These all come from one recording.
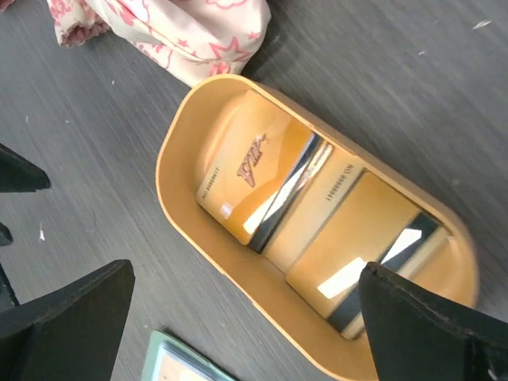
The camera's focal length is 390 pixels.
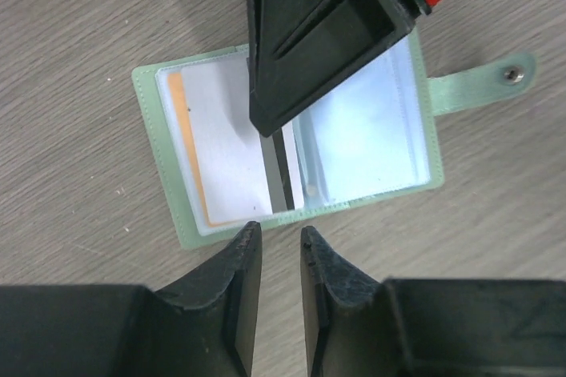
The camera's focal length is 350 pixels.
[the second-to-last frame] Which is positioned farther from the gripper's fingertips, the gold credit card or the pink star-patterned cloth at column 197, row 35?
the pink star-patterned cloth
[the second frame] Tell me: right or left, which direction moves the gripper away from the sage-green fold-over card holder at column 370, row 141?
left
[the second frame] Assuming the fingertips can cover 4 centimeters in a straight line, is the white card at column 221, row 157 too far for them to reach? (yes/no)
yes
